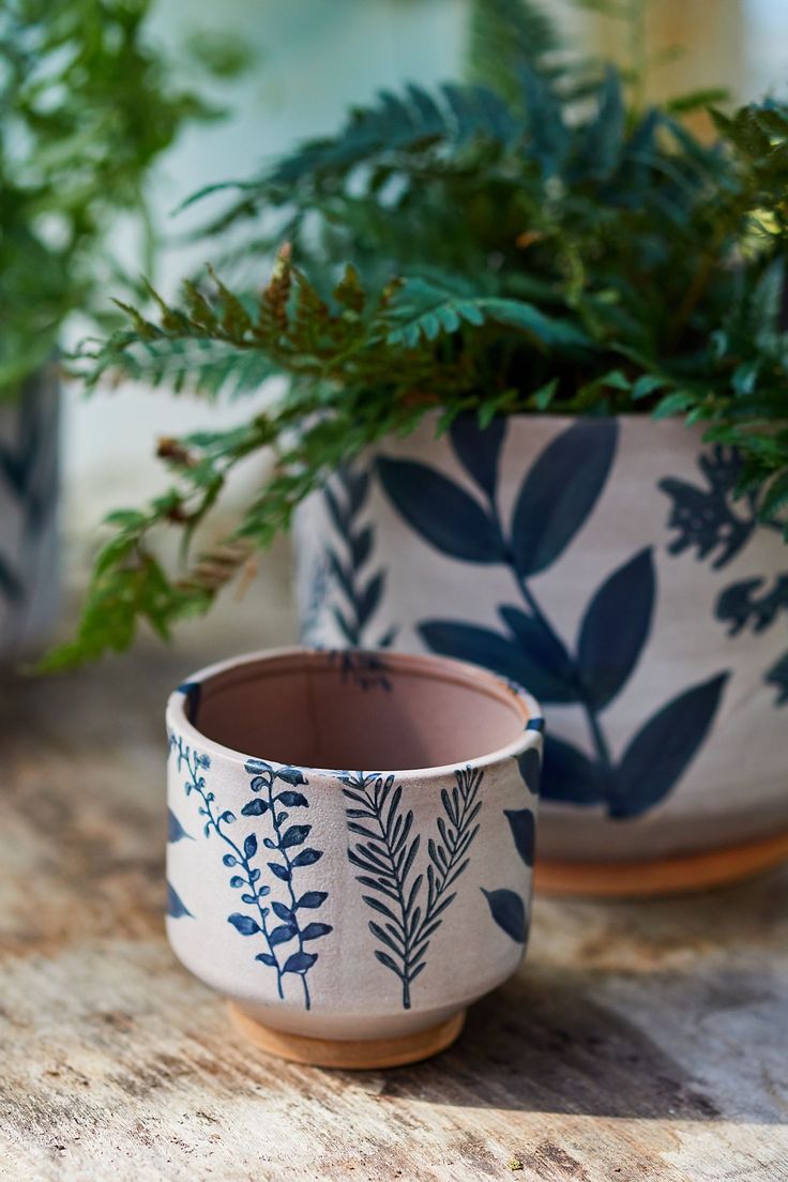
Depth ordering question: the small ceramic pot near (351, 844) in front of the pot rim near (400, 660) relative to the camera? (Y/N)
Y
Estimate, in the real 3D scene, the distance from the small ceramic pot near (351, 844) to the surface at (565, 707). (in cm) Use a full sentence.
The distance from the small ceramic pot near (351, 844) to the surface at (565, 707) is 10.6 centimetres.
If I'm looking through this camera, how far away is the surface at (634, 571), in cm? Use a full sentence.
Measured from the camera, the surface at (634, 571) is 52.1 centimetres away.
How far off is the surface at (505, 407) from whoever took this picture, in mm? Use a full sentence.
The camera sees the surface at (505, 407) at a depth of 521 millimetres.
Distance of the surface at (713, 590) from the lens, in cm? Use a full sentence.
In camera coordinates, the surface at (713, 590) has a depth of 52.6 centimetres.
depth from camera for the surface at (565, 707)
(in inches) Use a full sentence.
Along the camera's viewing axis, the surface at (565, 707) is 21.0 inches out.
